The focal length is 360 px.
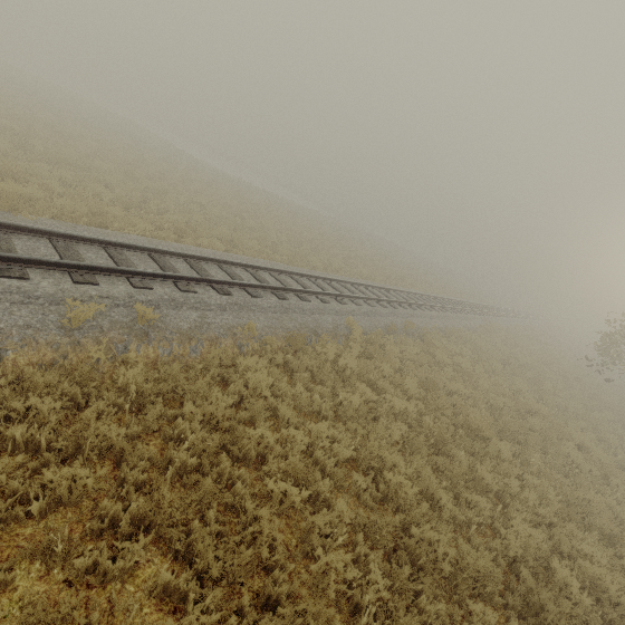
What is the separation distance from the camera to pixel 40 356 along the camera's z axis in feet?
17.9

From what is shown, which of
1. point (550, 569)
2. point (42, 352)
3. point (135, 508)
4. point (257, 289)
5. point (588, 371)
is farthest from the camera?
point (588, 371)

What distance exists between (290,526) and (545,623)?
3.74 meters

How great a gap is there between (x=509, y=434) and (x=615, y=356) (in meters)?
13.5

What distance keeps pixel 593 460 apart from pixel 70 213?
713 inches

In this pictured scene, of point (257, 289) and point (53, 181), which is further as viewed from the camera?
point (53, 181)

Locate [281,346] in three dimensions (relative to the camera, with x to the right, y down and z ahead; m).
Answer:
(-0.78, 0.88, 9.25)

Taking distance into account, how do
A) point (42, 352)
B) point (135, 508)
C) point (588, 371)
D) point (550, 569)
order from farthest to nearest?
point (588, 371), point (550, 569), point (42, 352), point (135, 508)

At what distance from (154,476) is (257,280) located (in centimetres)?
776

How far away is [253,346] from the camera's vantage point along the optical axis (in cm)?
856

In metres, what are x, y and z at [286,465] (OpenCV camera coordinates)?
(-0.37, 2.22, 5.20)

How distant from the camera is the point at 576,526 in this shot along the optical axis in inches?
311

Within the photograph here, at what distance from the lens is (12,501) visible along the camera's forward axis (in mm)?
3860

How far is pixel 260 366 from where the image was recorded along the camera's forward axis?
298 inches

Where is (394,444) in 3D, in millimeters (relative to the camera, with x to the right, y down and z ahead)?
(1860, 2978, 8010)

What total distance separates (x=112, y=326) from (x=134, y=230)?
22.2 feet

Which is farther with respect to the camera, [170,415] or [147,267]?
[147,267]

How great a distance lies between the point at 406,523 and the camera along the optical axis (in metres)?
5.64

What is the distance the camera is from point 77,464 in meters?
4.05

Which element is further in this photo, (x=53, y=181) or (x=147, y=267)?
(x=53, y=181)

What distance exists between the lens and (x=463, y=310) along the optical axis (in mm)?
25559

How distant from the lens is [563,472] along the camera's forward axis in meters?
10.1
